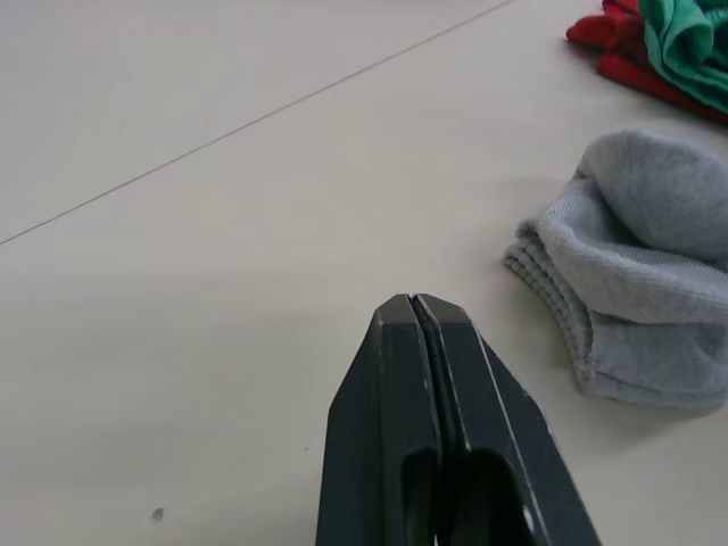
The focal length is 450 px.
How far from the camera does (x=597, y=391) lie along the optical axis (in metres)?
0.143

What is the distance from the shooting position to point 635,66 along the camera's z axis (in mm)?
324

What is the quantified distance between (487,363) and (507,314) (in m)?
0.101

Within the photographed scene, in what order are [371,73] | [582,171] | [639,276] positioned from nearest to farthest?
1. [639,276]
2. [582,171]
3. [371,73]

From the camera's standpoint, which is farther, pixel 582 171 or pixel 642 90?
pixel 642 90

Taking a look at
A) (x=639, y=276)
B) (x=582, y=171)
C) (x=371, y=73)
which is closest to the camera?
(x=639, y=276)

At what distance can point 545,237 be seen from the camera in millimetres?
150

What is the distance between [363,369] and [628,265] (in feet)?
0.314

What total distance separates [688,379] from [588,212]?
2.50 inches

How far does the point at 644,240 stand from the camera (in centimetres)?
15.8

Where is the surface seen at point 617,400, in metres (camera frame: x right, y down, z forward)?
(0.083, 0.041, 0.144)

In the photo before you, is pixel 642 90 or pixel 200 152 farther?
pixel 642 90

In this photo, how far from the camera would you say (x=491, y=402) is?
0.202 ft

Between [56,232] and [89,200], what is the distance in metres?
0.020

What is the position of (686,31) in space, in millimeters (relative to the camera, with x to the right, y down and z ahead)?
(223, -167, 302)

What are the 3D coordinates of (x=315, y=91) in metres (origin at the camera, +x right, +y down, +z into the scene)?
(-0.027, -0.107, 0.261)

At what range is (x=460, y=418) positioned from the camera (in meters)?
0.059

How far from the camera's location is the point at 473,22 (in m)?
0.376

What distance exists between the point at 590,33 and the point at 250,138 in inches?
11.88

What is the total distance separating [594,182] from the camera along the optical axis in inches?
6.87

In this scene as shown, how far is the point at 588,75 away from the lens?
326 millimetres

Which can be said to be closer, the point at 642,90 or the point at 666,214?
the point at 666,214
